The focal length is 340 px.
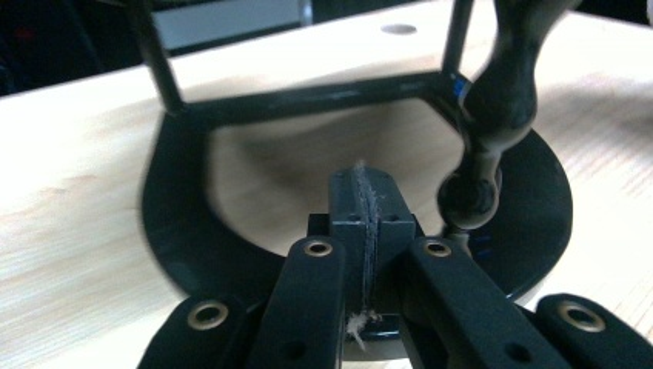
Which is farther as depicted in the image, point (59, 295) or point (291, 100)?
point (291, 100)

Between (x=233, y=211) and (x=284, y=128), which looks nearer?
(x=233, y=211)

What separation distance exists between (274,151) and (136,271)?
0.393ft

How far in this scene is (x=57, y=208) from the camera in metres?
0.21

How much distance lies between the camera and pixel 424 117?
0.912 feet

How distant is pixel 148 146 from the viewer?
259 millimetres

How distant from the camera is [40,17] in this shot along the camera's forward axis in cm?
122.3

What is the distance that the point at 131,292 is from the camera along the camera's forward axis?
16.4cm

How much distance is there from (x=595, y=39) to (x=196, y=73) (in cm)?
47.3

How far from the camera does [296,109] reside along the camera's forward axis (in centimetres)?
29.4

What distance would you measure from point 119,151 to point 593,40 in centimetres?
52.3

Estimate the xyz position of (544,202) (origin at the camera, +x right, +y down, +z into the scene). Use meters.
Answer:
(0.124, 0.010, 0.190)

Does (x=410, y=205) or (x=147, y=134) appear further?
(x=147, y=134)

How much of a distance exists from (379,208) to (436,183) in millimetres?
146

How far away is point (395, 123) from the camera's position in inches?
10.74

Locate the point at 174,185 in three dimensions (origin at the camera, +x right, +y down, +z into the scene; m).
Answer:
(-0.099, 0.000, 0.218)

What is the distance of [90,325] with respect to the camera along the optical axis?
0.15m

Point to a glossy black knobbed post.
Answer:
(493, 131)
